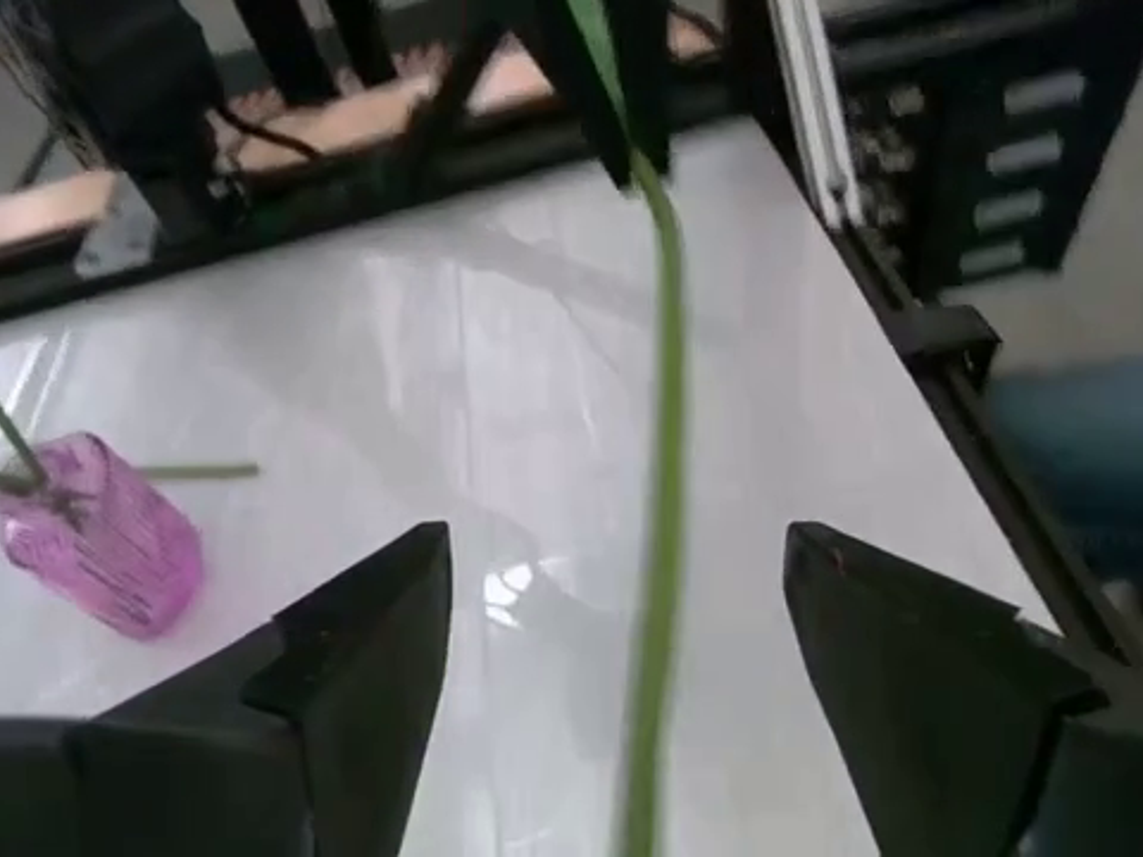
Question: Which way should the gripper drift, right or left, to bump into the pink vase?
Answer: Left.

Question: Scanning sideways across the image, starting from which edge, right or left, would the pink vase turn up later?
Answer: Right.

